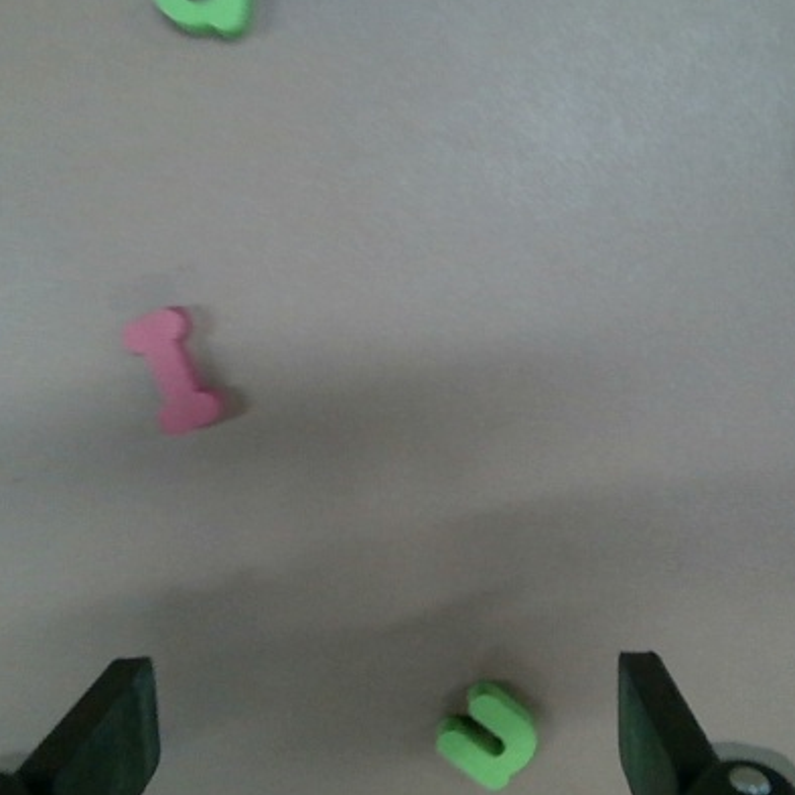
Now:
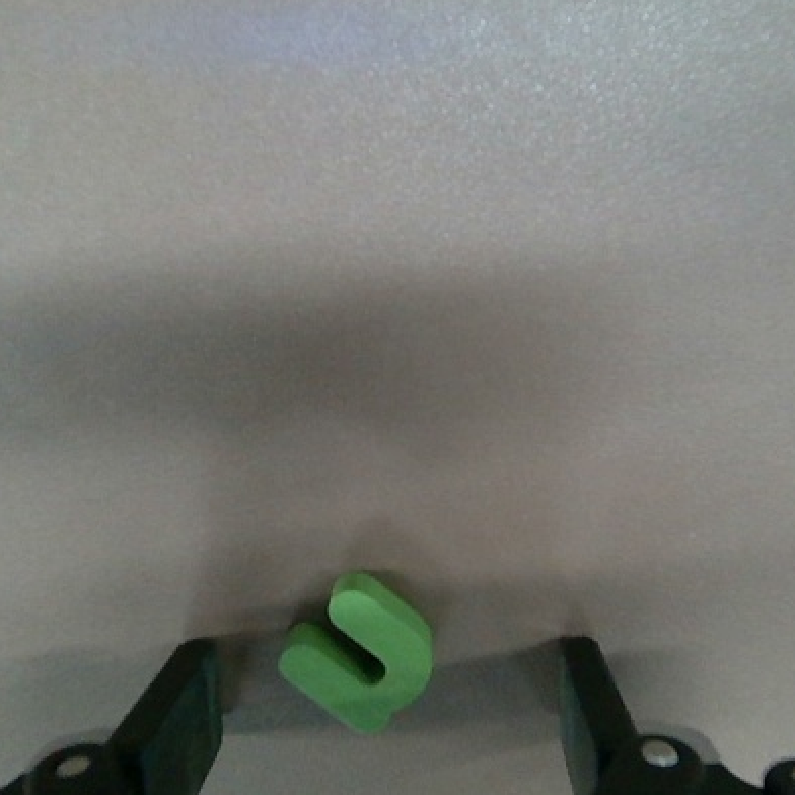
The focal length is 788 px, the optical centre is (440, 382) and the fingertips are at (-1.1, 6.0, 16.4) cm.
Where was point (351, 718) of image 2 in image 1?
[483, 779]
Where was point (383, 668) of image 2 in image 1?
[503, 745]
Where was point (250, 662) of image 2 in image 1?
[413, 743]
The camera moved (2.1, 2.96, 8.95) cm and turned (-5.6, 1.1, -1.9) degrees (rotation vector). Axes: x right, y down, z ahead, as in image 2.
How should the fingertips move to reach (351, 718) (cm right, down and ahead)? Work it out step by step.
Same point in image 1: (483, 779)
Lens distortion: small
With the camera's turn undone = (483, 779) rotated by (5.6, -1.1, 1.9) degrees = (455, 687)
Shift in x = 455 - 351 = 104 px
Pixels from centre = 455 - 440 = 15 px
Depth = (focal length * move right - pixels from centre * move ahead) / shift = (788 * 2.1 - 15 * 8.95) / 104 = (1654.8 - 134.25) / 104 = 1520.55 / 104 = 14.6 cm
Right of the camera = (x - centre x) * depth / focal length = (351 - 440) * 14.6 / 788 = -1.6 cm
Down from the camera = (y - centre y) * depth / focal length = (718 - 382) * 14.6 / 788 = 6.2 cm
From the fingertips = (right, down, depth) - fingertips = (-1.6, 6.2, 14.6) - (-1.1, 6.0, 16.4) = (-0.5, 0.2, -1.8) cm
Would the fingertips close on that exact spot? yes
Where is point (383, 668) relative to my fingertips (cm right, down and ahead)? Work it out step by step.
Same point in image 1: (503, 745)
Lens distortion: small
With the camera's turn undone = (503, 745) rotated by (5.6, -1.1, 1.9) degrees = (475, 657)
Shift in x = 475 - 383 = 92 px
Pixels from centre = 475 - 440 = 35 px
Depth = (focal length * move right - pixels from centre * move ahead) / shift = (788 * 2.1 - 35 * 8.95) / 92 = (1654.8 - 313.25) / 92 = 1341.55 / 92 = 14.6 cm
Right of the camera = (x - centre x) * depth / focal length = (383 - 440) * 14.6 / 788 = -1.1 cm
Down from the camera = (y - centre y) * depth / focal length = (668 - 382) * 14.6 / 788 = 5.3 cm
From the fingertips = (right, down, depth) - fingertips = (-1.1, 5.3, 14.6) - (-1.1, 6.0, 16.4) = (0.0, -0.7, -1.8) cm
Would the fingertips close on that exact spot? yes
